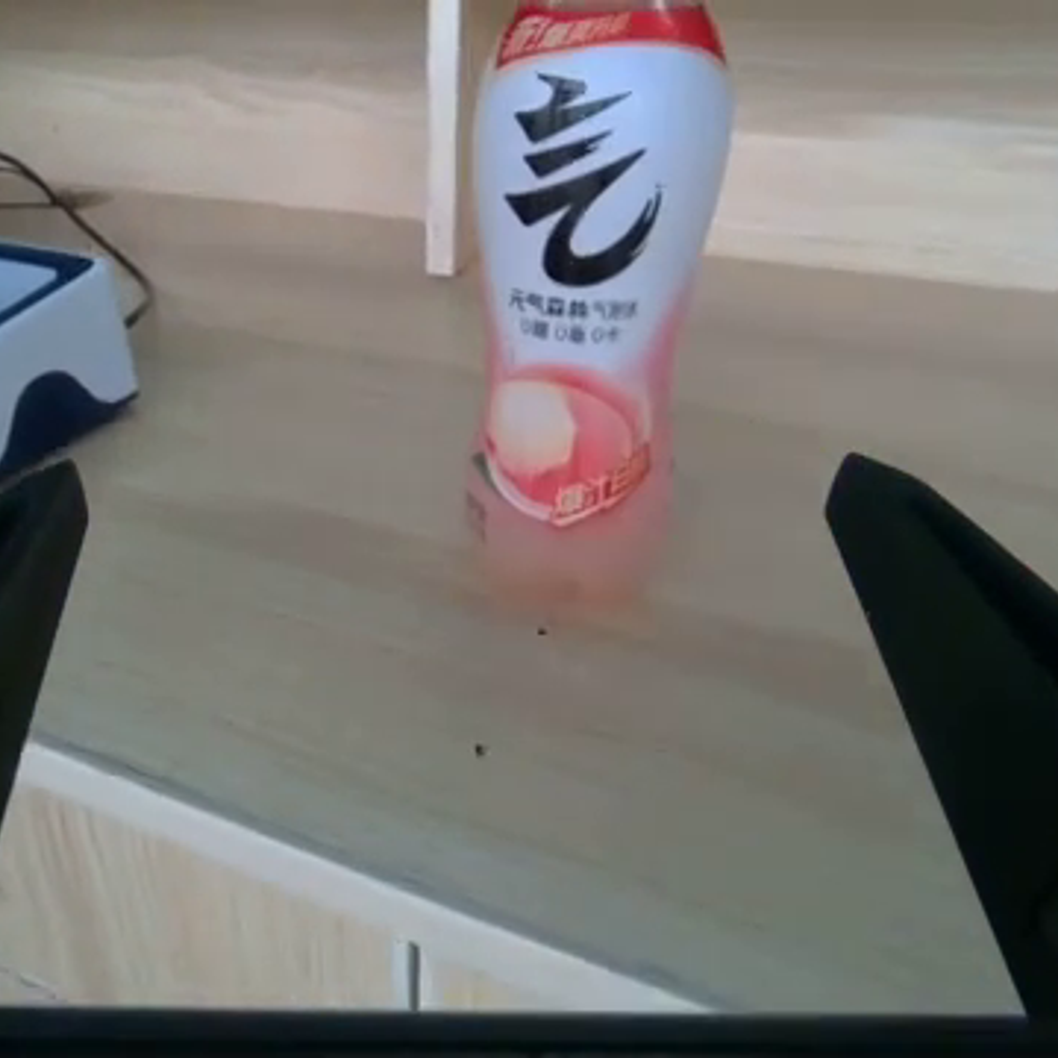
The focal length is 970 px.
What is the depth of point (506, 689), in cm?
28.8
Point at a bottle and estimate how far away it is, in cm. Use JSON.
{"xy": [603, 113], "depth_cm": 22.4}
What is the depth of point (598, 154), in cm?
22.8
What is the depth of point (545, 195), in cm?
23.7
